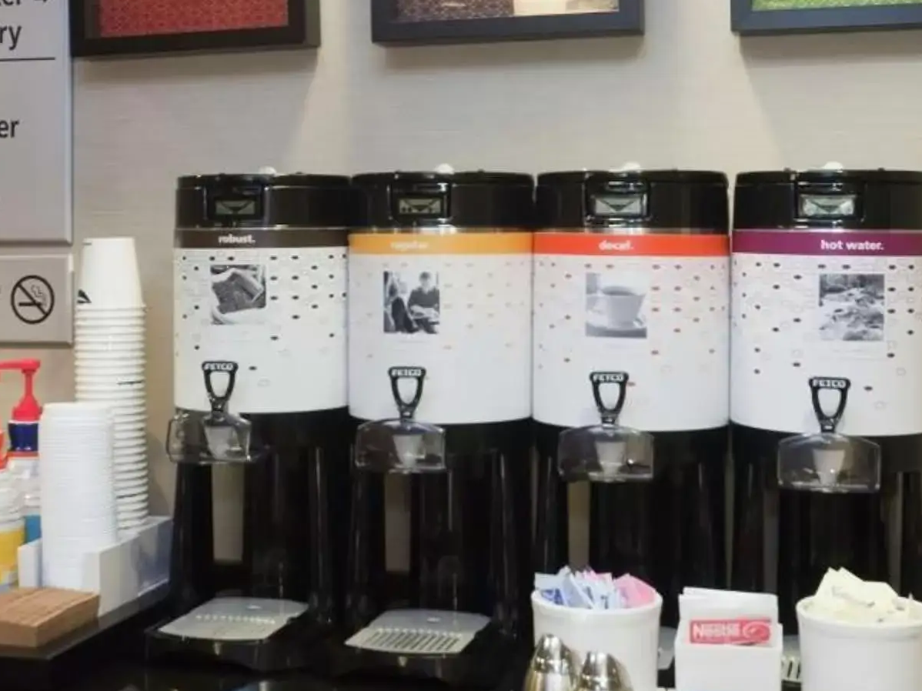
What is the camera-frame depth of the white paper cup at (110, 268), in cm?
169.2
